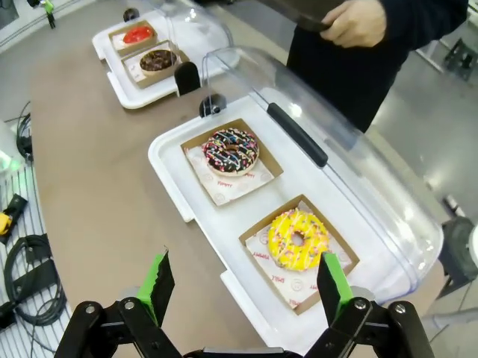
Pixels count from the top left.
**Teleop here, how wide is the yellow donut at (291, 256) so I can set the jaws?**
I'd put it at 3.6 inches.

**Can you estimate how wide the sprinkled donut at (231, 151) actually is?**
Best guess: 3.8 inches.

**How far is the sprinkled donut at (231, 151) to the white tray at (211, 33)?**
It's about 12.5 inches.

**Quick one: depth of the yellow donut at (291, 256)?**
Somewhere near 14.8 inches.

